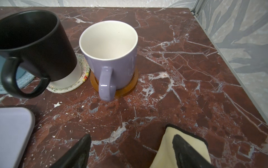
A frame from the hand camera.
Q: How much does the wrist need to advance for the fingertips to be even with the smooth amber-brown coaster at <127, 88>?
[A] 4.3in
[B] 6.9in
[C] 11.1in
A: A
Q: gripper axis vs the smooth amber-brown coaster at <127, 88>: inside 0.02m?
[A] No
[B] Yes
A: B
